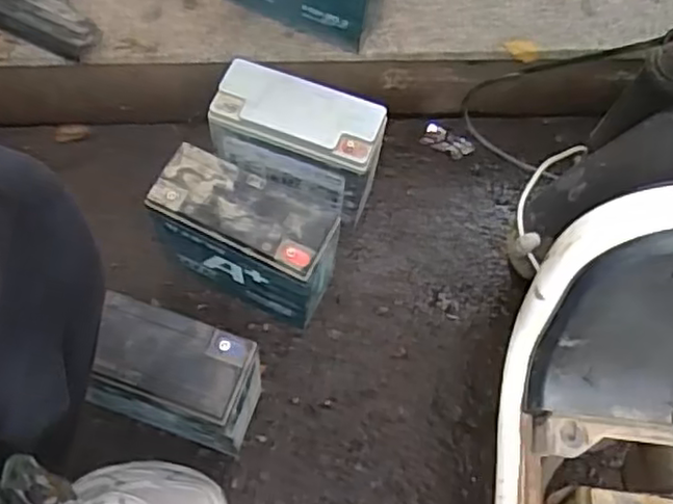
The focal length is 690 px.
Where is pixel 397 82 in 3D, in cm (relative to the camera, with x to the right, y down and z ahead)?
(7.4, -20.8, 83.3)

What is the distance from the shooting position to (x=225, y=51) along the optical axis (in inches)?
30.17

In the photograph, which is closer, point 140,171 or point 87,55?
point 87,55

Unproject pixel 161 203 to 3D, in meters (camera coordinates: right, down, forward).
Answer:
(-0.168, -0.048, 0.660)

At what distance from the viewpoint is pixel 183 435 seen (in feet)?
2.33

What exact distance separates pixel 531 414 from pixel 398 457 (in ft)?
0.97

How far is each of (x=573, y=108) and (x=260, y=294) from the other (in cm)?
49.1

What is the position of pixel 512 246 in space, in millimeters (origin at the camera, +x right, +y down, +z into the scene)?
(154, -6, 611)

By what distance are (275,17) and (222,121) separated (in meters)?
0.15

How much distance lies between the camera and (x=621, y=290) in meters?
0.41

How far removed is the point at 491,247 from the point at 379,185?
0.522ft

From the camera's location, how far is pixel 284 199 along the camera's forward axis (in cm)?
66.6

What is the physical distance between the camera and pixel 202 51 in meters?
0.77

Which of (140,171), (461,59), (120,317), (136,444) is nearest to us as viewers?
(120,317)

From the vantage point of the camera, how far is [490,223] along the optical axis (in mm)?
859

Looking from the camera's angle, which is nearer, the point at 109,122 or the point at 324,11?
the point at 324,11

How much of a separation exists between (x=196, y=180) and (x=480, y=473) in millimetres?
421

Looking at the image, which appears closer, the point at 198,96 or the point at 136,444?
the point at 136,444

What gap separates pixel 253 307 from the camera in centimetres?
79.1

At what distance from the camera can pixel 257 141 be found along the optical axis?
28.70 inches

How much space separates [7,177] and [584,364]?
1.169ft

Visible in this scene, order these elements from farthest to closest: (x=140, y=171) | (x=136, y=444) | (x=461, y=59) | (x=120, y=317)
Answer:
(x=140, y=171), (x=461, y=59), (x=136, y=444), (x=120, y=317)

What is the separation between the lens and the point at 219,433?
636 millimetres
